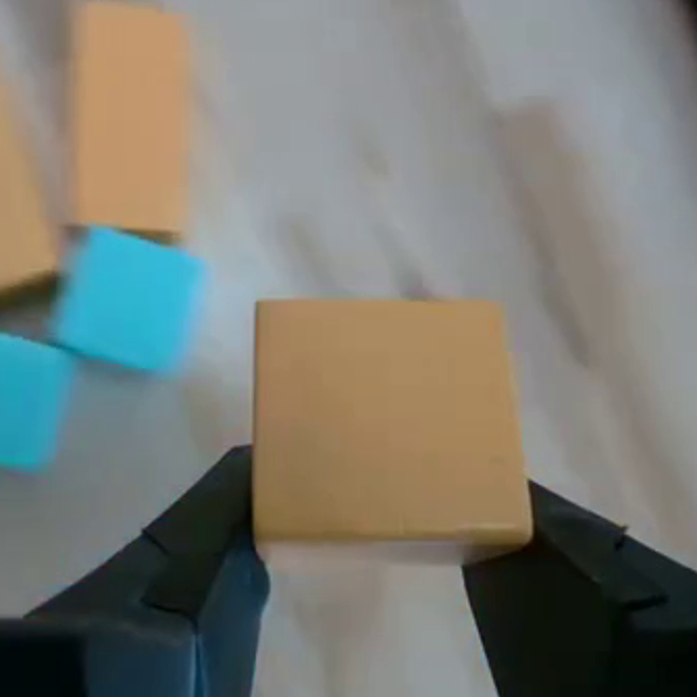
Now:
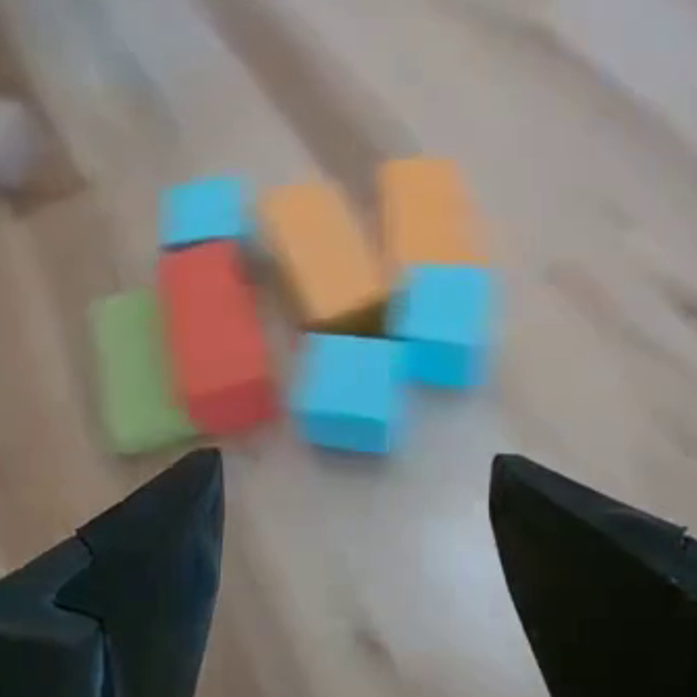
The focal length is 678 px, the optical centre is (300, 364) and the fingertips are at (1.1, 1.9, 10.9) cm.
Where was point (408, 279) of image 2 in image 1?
[81, 249]
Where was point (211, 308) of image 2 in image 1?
out of view
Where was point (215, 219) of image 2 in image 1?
out of view
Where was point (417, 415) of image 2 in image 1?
[83, 406]
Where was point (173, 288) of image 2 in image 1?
out of view
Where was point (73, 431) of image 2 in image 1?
out of view
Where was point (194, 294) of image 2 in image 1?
out of view
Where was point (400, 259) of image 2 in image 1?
[79, 192]
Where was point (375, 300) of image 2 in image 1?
[35, 278]
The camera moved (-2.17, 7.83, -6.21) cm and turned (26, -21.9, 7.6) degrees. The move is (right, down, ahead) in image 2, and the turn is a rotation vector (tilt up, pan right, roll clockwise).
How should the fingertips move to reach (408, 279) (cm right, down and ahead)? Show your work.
Match in image 1: (81, 249)
Lens distortion: small
With the camera's turn undone = (81, 249) rotated by (-26, 21.9, -7.6) degrees = (356, 577)
Parallax in y = 577 - 279 = 298 px
Pixels from centre = 577 - 364 = 213 px
Depth = (focal length * move down - pixels from centre * move ahead) / parallax = (678 * 7.83 - 213 * (-6.21)) / 298 = (5308.74 - (-1322.73)) / 298 = 6631.47 / 298 = 22.3 cm
Right of the camera = (x - centre x) * depth / focal length = (408 - 300) * 22.3 / 678 = 3.6 cm
Down from the camera = (y - centre y) * depth / focal length = (279 - 364) * 22.3 / 678 = -2.8 cm
Offset = (right, down, depth) - fingertips = (3.6, -2.8, 22.3) - (1.1, 1.9, 10.9) = (2.5, -4.7, 11.4) cm
If I closed now, would that point be between the fingertips? no
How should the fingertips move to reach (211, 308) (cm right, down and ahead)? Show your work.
Match in image 1: out of view, so can't triangulate
Estimated depth ~ 22.8 cm
Right of the camera = (x - centre x) * depth / focal length = (211 - 300) * 22.8 / 678 = -3.0 cm
Down from the camera = (y - centre y) * depth / focal length = (308 - 364) * 22.8 / 678 = -1.9 cm
Offset = (right, down, depth) - fingertips = (-3.0, -1.9, 22.8) - (1.1, 1.9, 10.9) = (-4.1, -3.8, 11.9) cm
If I closed now, would that point be between the fingertips? no
